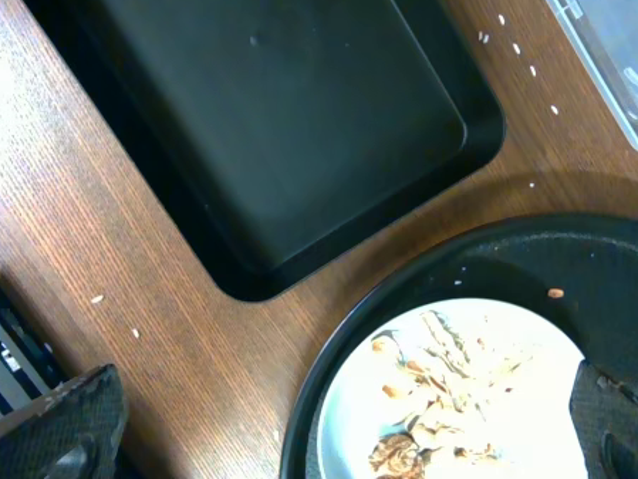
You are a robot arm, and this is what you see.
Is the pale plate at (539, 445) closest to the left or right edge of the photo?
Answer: right
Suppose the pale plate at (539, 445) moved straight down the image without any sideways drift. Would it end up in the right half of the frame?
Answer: yes
